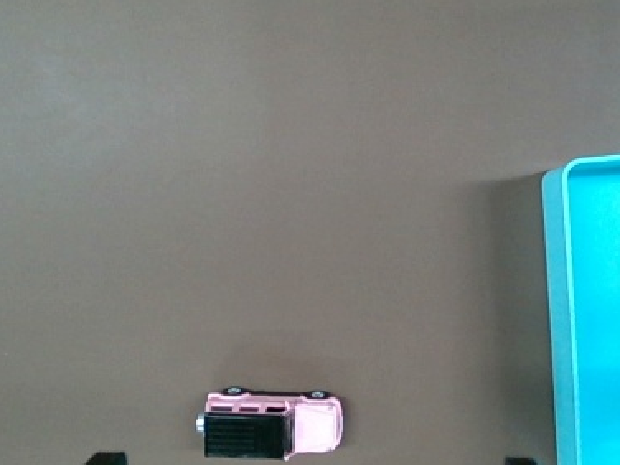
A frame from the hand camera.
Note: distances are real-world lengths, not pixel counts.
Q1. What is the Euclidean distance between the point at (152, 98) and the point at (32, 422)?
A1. My estimate is 33.6 centimeters.

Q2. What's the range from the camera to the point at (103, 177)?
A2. The depth is 60.7 centimeters.

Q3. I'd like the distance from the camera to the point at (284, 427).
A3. Close to 56.4 centimeters.

